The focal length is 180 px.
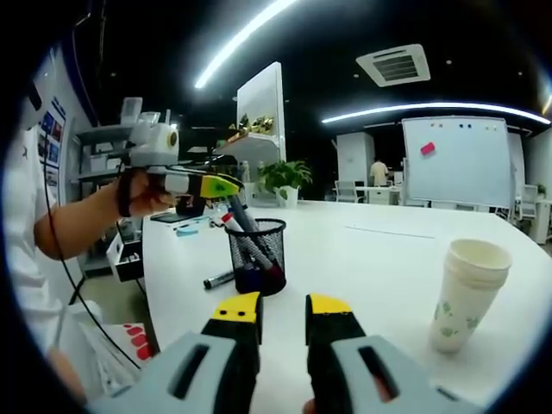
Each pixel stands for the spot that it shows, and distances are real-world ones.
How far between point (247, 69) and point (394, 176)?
5.033 meters

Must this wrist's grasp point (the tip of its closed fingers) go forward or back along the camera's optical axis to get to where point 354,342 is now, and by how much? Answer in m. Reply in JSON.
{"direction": "back", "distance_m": 0.074}

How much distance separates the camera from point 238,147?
1508 millimetres

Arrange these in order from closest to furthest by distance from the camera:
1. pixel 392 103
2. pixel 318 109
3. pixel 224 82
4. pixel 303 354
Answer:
pixel 303 354, pixel 224 82, pixel 392 103, pixel 318 109

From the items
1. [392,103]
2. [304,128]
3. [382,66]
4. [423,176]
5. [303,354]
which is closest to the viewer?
[303,354]

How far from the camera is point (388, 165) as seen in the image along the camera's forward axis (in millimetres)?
5375

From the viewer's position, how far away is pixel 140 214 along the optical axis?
0.229 metres

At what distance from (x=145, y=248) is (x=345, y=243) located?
1.858 ft

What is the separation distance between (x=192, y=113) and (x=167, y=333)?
4.685m

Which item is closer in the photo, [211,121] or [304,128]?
[211,121]

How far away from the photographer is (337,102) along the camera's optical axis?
134.30 inches

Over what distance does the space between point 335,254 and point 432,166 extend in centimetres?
112.4

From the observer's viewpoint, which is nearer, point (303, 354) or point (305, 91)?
point (303, 354)

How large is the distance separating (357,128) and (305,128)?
181.9 centimetres

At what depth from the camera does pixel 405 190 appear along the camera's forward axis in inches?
43.31

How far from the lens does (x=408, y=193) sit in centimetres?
109.0

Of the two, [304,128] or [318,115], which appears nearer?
[318,115]

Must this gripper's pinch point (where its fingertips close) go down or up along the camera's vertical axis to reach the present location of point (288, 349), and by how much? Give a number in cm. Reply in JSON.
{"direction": "down", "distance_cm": 8.3}

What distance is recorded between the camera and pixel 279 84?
1.379 metres

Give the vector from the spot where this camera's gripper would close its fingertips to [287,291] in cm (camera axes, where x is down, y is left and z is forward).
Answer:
(6.8, 0.6, 12.0)

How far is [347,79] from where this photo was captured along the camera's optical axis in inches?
97.49

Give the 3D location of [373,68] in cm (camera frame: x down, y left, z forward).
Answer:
(-192.5, -123.8, 174.8)

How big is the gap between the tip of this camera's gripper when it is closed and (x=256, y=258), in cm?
11.1

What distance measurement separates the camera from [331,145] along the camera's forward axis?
6234 millimetres

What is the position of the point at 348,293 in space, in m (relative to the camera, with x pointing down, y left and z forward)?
(0.123, -0.091, 0.226)

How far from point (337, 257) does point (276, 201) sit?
0.889 metres

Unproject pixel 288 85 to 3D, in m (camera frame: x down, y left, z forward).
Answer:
(-2.267, -0.086, 2.857)
